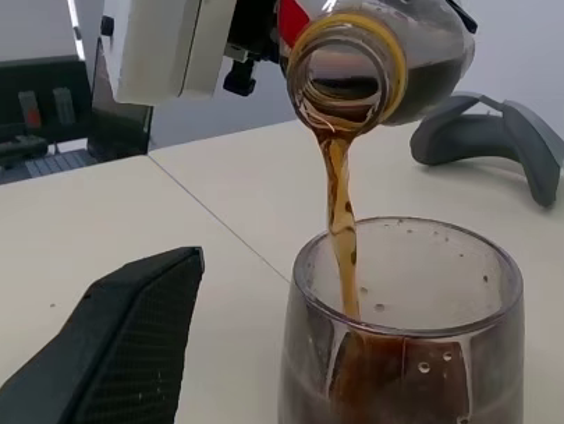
### Please determine how far apart pixel (141,70) and pixel (495,184) are. [centimetres] Leave out the unit.
54.5

### delta depth pixel (495,184) vs pixel (539,163)? [centimetres] Leave out the unit.
8.4

### I'm wondering how far pixel (539,163) is from pixel (167,271). [centimetres] Leave out the unit.
52.9

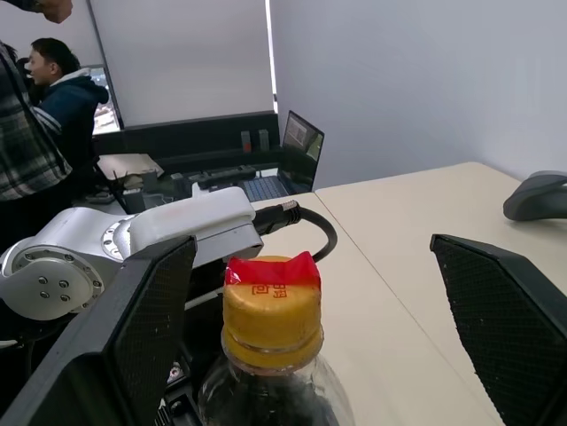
### Please determine how far apart pixel (229,387) and pixel (516,385) are. [centimetres] Leave out the unit.
7.7

### delta depth pixel (277,179) vs pixel (29,124)? [centimetres] Leave out the unit.
27.9

### I'm wondering how far pixel (262,321) is from pixel (364,371). [centimetres] Leave out the unit.
29.2

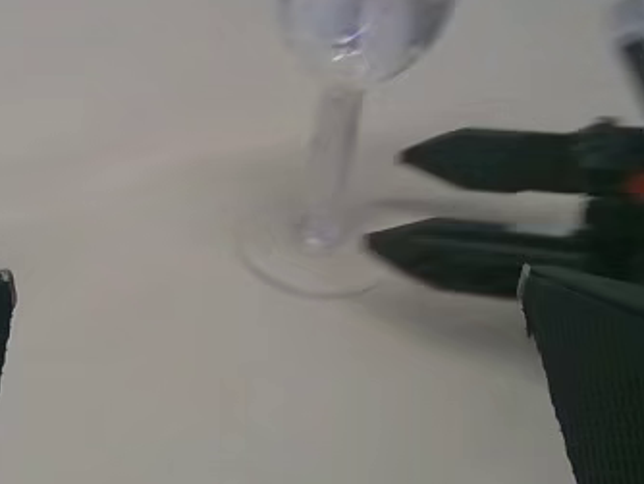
### Please determine how far apart pixel (417,161) and pixel (498,242) are. [centimetres] Leave out the unit.
9.1

### I'm wondering how far pixel (589,384) is from pixel (450,247). [centimetres] Leave out the unit.
19.3

